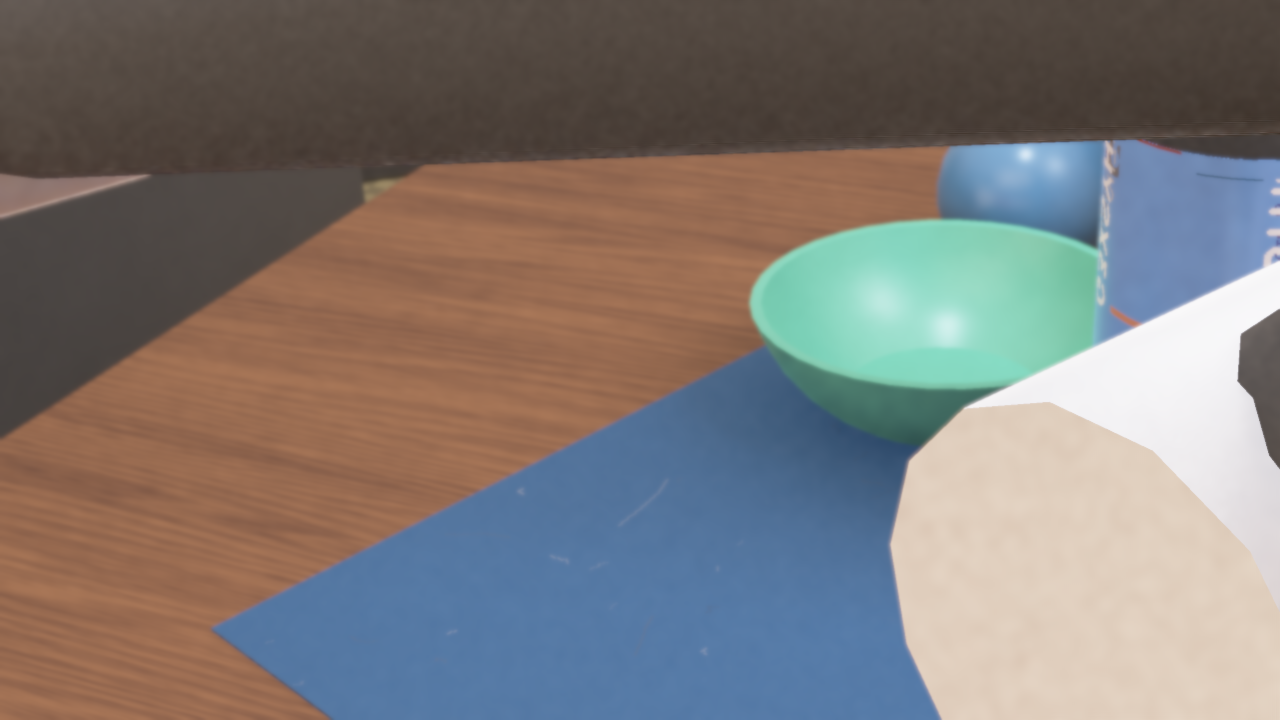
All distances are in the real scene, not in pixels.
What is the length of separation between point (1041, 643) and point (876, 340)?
0.331m

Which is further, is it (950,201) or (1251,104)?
(950,201)

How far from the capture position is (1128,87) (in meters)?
0.163

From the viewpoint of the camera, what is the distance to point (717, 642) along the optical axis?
1.387ft

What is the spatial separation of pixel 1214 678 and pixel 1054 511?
0.081 feet

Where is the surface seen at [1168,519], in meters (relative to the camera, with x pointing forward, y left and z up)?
(0.188, -0.055, -0.017)

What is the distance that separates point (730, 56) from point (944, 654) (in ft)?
0.276

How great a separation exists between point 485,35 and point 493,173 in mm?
499

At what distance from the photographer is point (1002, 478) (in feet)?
0.681

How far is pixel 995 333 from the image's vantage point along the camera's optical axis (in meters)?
0.537

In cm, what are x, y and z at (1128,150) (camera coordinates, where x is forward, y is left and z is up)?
(38.0, -10.2, 4.4)

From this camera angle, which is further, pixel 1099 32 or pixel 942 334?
pixel 942 334

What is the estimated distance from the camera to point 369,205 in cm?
68.2

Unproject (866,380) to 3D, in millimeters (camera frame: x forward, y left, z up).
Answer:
(461, -57, -5)

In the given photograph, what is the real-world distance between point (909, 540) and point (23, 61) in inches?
5.99

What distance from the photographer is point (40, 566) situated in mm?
472

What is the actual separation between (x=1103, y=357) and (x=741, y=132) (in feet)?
0.169

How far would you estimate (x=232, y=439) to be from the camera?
0.526 m

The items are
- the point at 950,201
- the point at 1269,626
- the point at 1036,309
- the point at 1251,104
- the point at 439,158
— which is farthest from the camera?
the point at 950,201

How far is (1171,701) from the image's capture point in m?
0.197

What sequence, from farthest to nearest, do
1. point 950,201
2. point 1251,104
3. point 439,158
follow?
1. point 950,201
2. point 439,158
3. point 1251,104

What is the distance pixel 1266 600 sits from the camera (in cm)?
18.1

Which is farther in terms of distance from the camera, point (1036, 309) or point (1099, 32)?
point (1036, 309)
